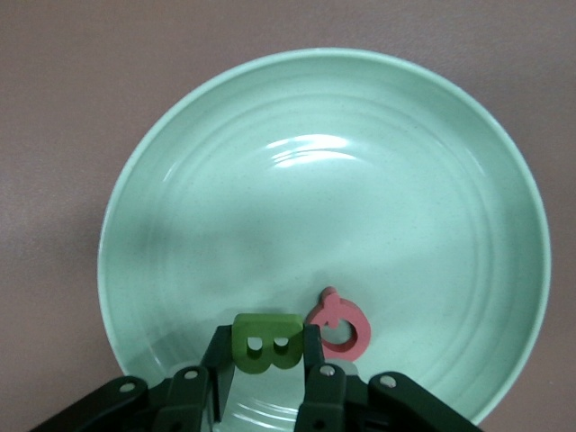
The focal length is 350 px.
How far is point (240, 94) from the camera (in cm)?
14.7
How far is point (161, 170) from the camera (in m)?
0.153
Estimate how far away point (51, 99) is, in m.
0.161
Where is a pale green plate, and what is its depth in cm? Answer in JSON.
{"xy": [312, 170], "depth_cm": 16.5}
